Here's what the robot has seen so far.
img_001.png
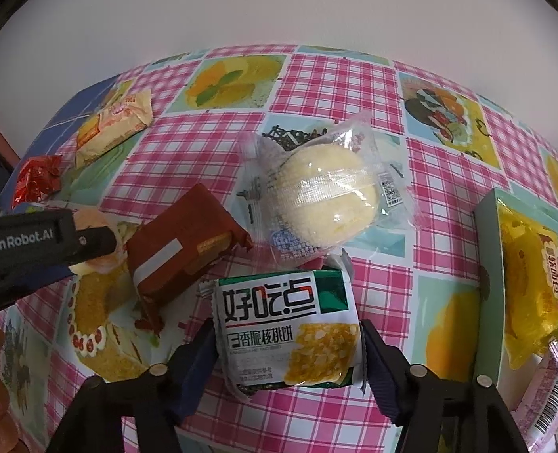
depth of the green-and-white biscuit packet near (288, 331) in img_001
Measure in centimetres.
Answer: 9.2
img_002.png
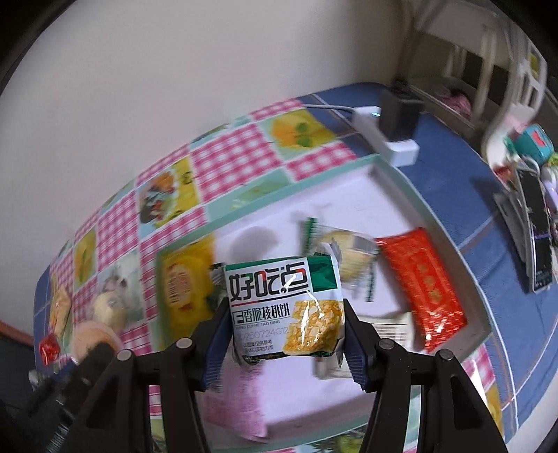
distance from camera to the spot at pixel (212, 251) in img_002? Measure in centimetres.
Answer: 22.3
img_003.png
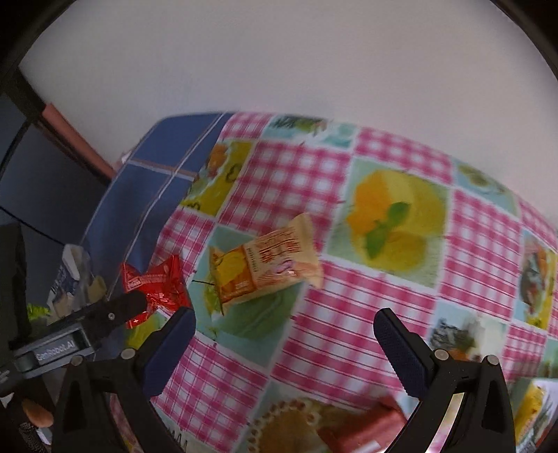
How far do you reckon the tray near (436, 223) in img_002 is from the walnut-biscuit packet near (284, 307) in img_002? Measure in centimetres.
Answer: 17.5
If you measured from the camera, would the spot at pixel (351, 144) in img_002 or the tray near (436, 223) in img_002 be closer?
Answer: tray near (436, 223) in img_002
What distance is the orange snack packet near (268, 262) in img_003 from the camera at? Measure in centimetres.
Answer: 17.2
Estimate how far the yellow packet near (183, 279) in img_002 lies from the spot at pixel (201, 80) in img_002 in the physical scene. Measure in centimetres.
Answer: 32.7
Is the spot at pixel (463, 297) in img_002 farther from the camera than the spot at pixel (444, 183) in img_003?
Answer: no
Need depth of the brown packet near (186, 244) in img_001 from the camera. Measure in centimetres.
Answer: 12.1
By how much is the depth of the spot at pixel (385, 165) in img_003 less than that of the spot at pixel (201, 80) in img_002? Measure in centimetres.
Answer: 5.8
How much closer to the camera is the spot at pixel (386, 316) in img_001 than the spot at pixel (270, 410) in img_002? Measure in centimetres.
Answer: 3.6
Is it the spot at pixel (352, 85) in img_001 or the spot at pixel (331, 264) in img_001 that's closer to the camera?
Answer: spot at pixel (331, 264) in img_001
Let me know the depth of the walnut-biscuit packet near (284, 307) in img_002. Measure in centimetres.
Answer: 9.9
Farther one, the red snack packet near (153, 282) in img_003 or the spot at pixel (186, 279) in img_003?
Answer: spot at pixel (186, 279) in img_003
